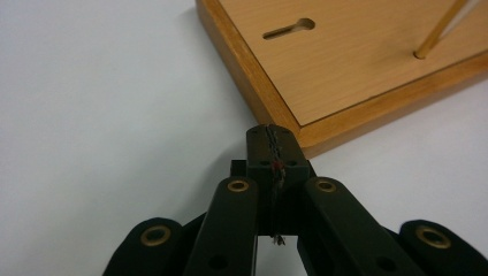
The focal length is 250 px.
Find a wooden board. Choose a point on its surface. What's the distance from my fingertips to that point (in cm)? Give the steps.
Where the fingertips would meet: at (265, 154), depth ≈ 11.4 cm
Wooden board: at (330, 78), depth ≈ 11.8 cm
Forward = object depth - fingertip depth = 11.8 - 11.4 = 0.4 cm
Right of the fingertips ≈ 3.2 cm
Down from the fingertips ≈ -3.6 cm
Straight-line distance = √(forward² + right² + down²) = √(0.4² + 3.2² + (-3.6)²) = 4.8 cm
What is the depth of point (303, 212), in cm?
7.1
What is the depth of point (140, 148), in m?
0.120
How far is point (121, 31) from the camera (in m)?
0.156
